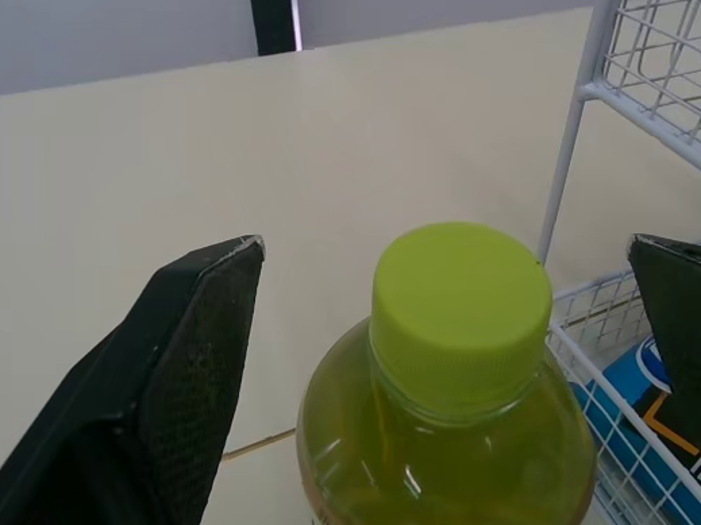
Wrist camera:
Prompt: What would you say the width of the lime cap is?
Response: Probably around 2.6 cm.

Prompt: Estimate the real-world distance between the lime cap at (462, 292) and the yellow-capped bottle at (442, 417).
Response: About 2.0 cm.

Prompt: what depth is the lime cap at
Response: Looks like 7.9 cm.

